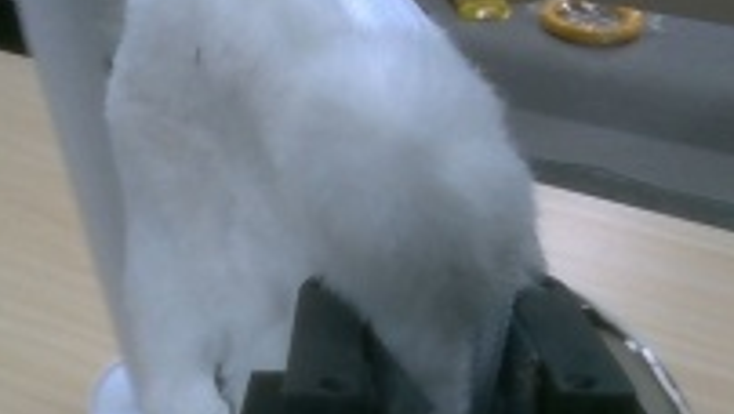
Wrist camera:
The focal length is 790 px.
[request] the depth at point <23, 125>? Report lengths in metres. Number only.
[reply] 0.528
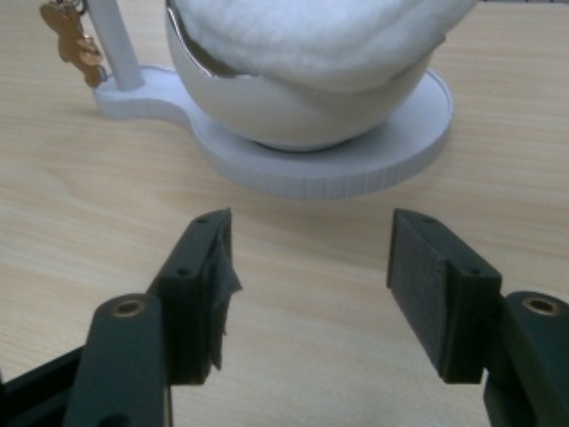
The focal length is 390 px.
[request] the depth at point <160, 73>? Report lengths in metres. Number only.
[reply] 0.297
